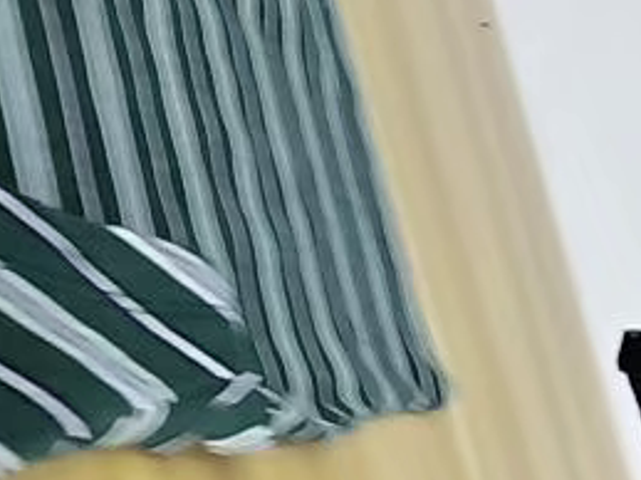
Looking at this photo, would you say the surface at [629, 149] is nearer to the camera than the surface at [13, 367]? No.
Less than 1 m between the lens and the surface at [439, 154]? Yes.
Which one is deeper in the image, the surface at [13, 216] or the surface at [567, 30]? surface at [567, 30]
